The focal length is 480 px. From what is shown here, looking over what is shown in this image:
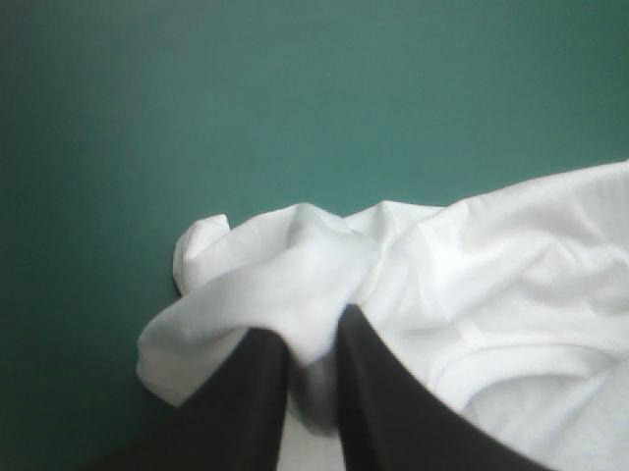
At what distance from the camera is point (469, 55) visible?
37.4cm

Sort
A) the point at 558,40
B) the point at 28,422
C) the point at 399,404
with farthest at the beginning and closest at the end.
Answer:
the point at 558,40, the point at 28,422, the point at 399,404

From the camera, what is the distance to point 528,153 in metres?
0.35

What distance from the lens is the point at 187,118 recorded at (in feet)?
0.98

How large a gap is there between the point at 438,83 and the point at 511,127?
0.204ft

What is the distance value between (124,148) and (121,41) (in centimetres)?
7.5

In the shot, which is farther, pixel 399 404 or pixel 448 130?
pixel 448 130

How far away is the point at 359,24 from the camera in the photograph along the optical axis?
0.36 meters

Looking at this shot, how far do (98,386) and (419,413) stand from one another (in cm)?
20.9

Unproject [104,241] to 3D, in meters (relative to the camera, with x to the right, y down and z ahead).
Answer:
(-0.110, 0.017, 0.261)

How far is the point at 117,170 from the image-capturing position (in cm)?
27.7

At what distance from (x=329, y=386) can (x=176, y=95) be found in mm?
235

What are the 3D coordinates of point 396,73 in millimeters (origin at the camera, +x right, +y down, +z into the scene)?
(62, -100, 351)

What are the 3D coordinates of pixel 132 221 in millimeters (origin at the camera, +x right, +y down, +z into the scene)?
(-98, 6, 268)

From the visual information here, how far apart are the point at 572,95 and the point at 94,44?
34.8cm

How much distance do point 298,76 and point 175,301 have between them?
0.17 meters

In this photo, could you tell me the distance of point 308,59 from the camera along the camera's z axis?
13.26 inches

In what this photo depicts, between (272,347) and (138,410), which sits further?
(138,410)

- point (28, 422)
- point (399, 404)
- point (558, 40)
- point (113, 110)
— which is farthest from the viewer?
point (558, 40)

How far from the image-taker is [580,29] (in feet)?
1.36

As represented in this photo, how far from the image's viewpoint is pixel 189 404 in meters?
0.08

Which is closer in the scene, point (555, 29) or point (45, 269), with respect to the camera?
point (45, 269)

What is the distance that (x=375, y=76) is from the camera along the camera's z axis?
34.6cm
